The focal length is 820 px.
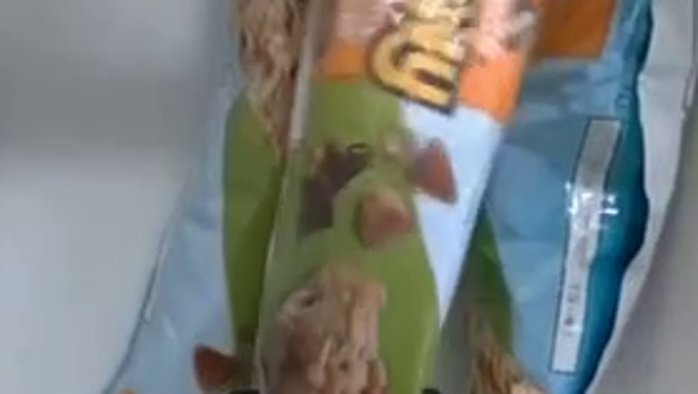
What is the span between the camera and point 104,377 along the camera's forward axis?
14.3 cm

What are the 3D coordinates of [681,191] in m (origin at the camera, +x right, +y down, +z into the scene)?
(0.060, 0.000, 0.159)

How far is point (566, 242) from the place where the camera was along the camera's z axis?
15.2 cm

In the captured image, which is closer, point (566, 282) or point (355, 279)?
point (355, 279)

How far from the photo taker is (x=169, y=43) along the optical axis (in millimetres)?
144

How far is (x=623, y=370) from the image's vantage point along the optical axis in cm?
16.6

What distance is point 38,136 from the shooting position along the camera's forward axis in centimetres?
13.7

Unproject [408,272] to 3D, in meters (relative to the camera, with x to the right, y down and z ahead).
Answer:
(0.007, 0.009, 0.097)

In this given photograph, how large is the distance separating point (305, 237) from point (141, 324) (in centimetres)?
5.2

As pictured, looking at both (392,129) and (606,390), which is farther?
(606,390)

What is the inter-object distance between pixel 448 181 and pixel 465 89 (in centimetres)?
1.1

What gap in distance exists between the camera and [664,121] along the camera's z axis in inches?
6.04

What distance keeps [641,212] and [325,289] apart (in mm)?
81

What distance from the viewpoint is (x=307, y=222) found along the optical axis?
9.7 centimetres

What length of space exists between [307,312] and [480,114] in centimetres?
3.1

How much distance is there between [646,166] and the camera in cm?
15.3

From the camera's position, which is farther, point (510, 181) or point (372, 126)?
point (510, 181)

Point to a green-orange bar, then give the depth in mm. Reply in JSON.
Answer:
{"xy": [345, 257], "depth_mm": 96}
